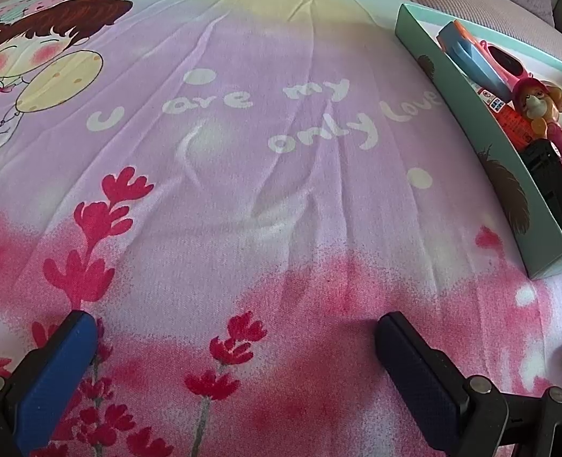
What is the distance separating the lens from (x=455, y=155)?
0.17 m

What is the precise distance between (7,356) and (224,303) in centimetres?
8.4

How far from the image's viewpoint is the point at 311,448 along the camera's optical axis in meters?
0.08

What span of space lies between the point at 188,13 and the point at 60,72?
11.3cm

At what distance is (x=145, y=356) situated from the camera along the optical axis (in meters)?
0.09

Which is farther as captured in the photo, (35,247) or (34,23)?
(34,23)

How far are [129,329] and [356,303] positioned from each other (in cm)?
7.8

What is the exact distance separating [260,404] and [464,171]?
15.2 cm

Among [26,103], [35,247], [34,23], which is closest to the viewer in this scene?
[35,247]

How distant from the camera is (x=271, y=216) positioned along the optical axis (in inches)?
5.08

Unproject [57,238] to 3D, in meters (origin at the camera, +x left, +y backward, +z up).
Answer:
(0.088, -0.109, -0.004)

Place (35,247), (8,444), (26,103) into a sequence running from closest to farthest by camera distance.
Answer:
(8,444) < (35,247) < (26,103)

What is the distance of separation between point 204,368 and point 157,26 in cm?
23.3

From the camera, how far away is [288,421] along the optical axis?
88mm

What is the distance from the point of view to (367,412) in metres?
0.09

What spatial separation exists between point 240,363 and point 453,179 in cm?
13.6

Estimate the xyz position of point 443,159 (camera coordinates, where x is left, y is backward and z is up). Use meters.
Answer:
(-0.090, -0.162, 0.037)

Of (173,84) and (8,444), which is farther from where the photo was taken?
(173,84)

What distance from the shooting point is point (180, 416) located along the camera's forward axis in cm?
8.4

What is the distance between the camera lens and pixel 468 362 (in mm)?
105

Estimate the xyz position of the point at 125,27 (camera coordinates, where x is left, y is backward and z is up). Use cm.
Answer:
(11.5, -19.9, 15.6)

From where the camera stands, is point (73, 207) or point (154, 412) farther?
point (73, 207)

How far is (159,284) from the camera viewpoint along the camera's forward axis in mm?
107
